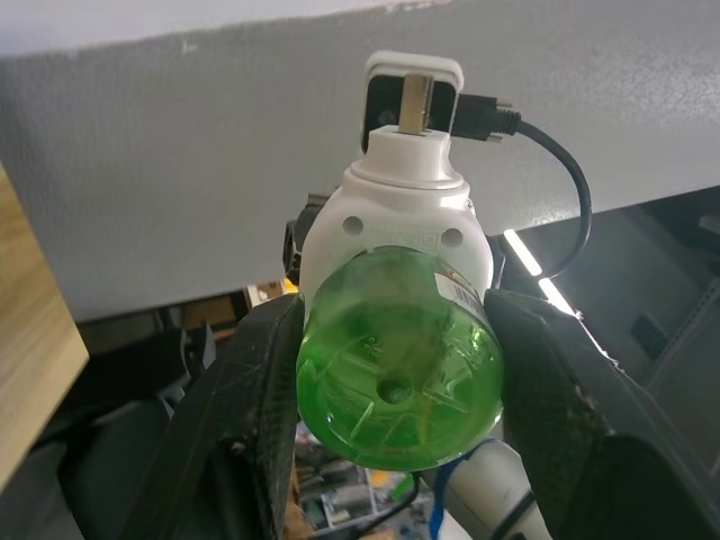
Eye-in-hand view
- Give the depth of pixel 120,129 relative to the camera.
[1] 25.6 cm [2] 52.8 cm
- [2]
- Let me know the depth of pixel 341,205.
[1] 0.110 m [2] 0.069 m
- [1]
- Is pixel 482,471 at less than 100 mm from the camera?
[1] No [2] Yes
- [1]
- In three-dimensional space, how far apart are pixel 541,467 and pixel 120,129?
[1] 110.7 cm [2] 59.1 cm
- [2]
